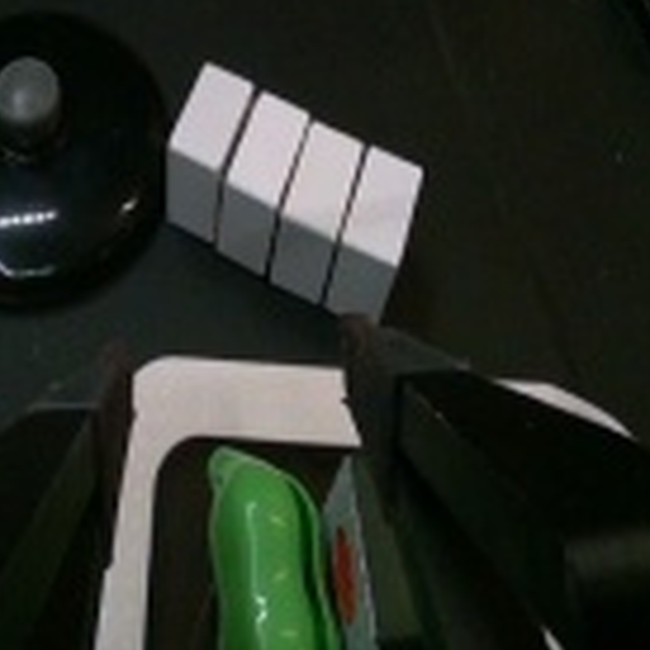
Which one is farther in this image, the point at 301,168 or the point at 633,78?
the point at 633,78

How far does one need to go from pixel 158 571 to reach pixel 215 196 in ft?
0.319

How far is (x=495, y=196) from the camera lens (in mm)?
309

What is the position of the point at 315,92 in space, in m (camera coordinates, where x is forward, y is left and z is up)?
(0.314, 0.004, 0.074)

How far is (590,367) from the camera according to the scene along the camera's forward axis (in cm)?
28.7

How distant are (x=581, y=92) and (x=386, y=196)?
0.420 feet

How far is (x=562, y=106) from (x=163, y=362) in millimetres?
199

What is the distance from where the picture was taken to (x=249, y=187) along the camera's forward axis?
25.0 cm

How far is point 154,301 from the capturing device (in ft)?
0.875

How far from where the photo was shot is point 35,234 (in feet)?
0.831

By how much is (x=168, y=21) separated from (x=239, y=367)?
0.144 meters

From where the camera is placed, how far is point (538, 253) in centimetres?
30.2

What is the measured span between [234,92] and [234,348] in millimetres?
69

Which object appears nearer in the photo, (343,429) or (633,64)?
(343,429)

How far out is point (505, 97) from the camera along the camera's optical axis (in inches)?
12.96

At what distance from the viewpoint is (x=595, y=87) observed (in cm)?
34.0

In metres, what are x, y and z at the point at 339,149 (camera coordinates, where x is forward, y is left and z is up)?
(0.262, -0.005, 0.046)

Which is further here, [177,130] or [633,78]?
[633,78]

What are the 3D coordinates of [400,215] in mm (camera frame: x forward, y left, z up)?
(256, -25, 28)

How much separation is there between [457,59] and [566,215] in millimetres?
71

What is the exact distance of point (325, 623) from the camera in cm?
18.3
